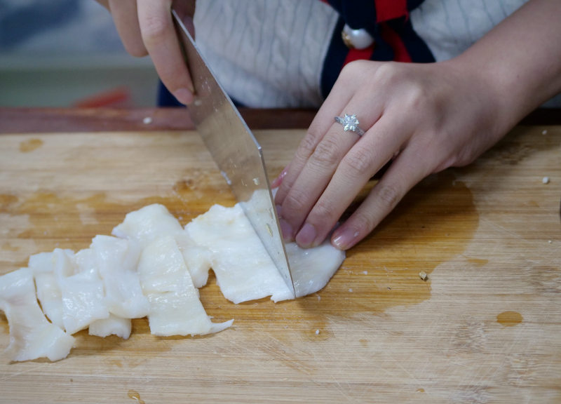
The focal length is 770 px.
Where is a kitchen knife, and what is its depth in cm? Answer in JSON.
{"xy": [235, 151], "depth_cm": 48.4}
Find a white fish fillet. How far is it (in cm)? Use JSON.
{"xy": [254, 259], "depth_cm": 48.6}
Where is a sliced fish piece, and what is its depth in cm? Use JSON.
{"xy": [172, 292], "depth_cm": 46.9}
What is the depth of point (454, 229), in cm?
48.8
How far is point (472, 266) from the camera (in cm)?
46.6
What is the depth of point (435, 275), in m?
0.464
